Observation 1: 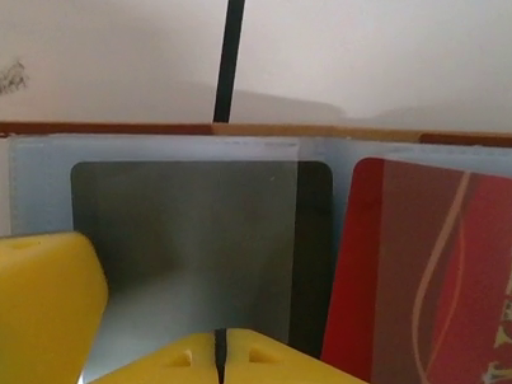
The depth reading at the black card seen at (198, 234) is 103 millimetres.
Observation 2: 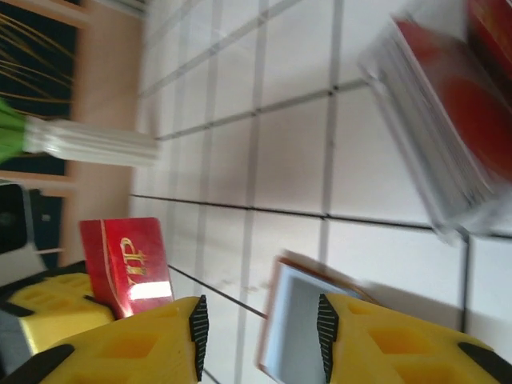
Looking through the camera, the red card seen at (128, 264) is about 137 millimetres away.
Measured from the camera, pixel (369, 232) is 218 millimetres away.
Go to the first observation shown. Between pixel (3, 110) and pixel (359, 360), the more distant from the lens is pixel (3, 110).
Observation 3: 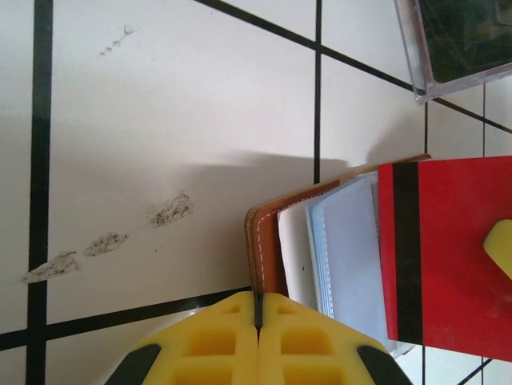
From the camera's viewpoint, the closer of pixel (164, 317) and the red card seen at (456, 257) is pixel (164, 317).
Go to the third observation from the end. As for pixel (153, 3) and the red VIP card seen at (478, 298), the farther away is pixel (153, 3).
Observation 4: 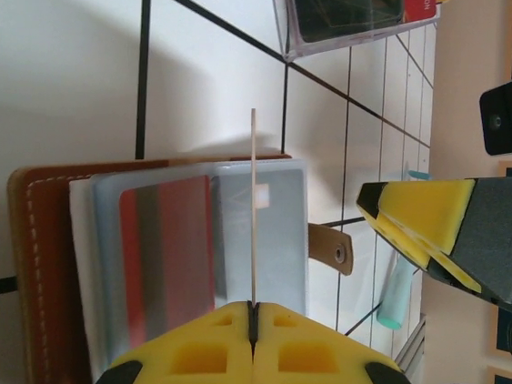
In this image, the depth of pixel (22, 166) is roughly 95 millimetres.
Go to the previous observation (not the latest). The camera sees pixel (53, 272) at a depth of 79 millimetres.
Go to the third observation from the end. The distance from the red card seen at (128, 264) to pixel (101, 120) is 622 millimetres.
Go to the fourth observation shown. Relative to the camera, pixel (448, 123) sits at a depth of 636 millimetres.
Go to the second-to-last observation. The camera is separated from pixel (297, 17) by 130 millimetres.
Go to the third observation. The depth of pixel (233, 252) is 112 millimetres.
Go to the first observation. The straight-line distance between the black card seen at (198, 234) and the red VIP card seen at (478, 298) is 52 millimetres.
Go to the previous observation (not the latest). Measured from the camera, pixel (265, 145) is 120 millimetres away.
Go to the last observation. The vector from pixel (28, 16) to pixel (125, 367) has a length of 93 millimetres.
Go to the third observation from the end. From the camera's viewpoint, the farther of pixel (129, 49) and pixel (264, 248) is pixel (129, 49).
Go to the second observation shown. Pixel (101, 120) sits 665 millimetres from the camera.
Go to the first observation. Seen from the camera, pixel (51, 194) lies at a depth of 105 millimetres.
